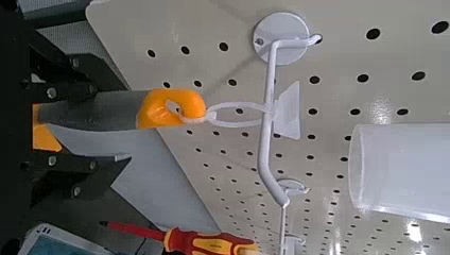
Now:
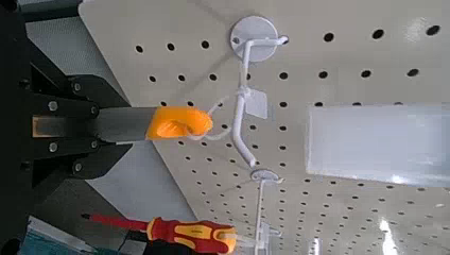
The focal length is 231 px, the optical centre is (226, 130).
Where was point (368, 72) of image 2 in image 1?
[422, 74]
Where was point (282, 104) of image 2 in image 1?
[312, 111]
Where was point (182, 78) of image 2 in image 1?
[198, 83]
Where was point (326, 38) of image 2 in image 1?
[369, 35]
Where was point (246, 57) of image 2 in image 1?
[272, 61]
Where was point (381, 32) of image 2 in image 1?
[444, 25]
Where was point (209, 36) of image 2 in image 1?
[228, 37]
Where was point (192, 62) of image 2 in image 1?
[209, 66]
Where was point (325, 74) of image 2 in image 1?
[365, 78]
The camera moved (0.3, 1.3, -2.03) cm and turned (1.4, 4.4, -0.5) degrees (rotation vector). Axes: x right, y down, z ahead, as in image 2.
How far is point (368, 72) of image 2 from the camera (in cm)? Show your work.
Same point in image 1: (422, 74)
Lens distortion: small
With the camera's turn undone = (422, 74) rotated by (-1.4, -4.4, 0.5) degrees = (393, 85)
Shift in x = 393 - 368 = 25 px
Pixels from centre = 393 - 226 = 167 px
Depth = (focal length * move right - pixels from centre * move ahead) / shift = (231 * 0.3 - 167 * (-2.03)) / 25 = (69.3 - (-339.01)) / 25 = 408.31 / 25 = 16.3 cm
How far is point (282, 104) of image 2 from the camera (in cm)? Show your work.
Same point in image 1: (312, 111)
Lens distortion: small
With the camera's turn undone = (312, 111) rotated by (-1.4, -4.4, 0.5) degrees = (292, 118)
Shift in y = 118 - 104 = 14 px
Pixels from centre = 118 - 130 = -12 px
Depth = (focal length * move down - pixels from centre * move ahead) / shift = (231 * 1.3 - (-12) * (-2.03)) / 14 = (300.3 - 24.36) / 14 = 275.94 / 14 = 19.7 cm
